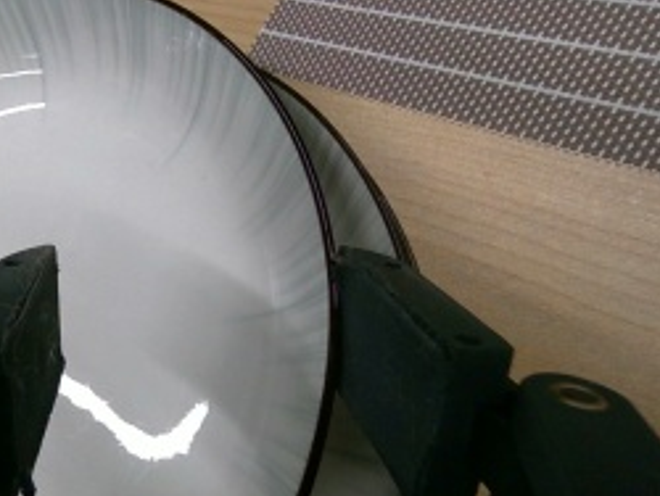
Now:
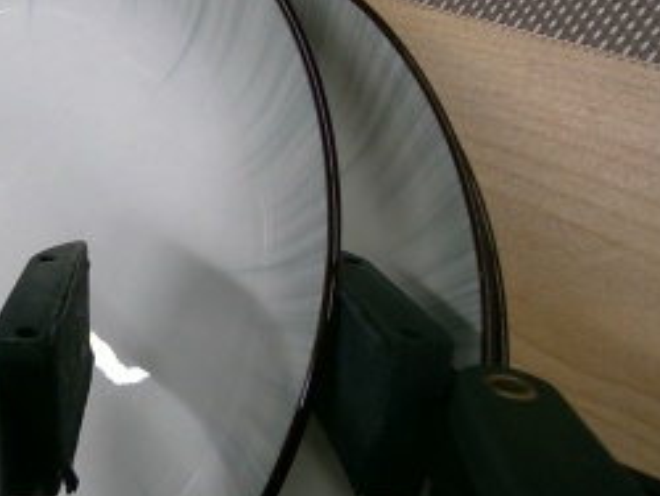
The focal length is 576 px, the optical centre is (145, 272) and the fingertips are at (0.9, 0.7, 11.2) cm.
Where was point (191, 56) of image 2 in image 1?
[192, 138]
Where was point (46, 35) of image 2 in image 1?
[61, 125]
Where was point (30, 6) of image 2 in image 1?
[46, 103]
